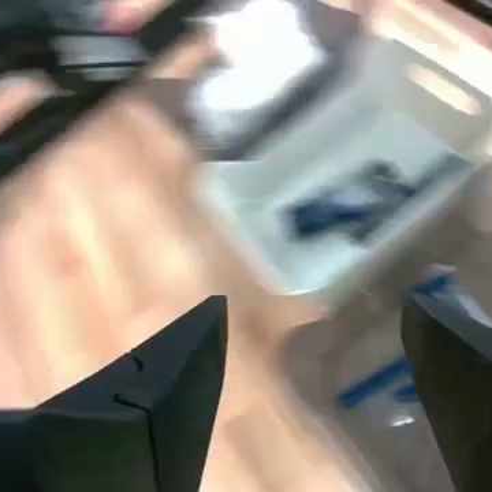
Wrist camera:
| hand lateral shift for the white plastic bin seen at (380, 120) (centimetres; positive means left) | -7.4 |
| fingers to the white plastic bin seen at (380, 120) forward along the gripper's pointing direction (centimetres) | 30.7 |
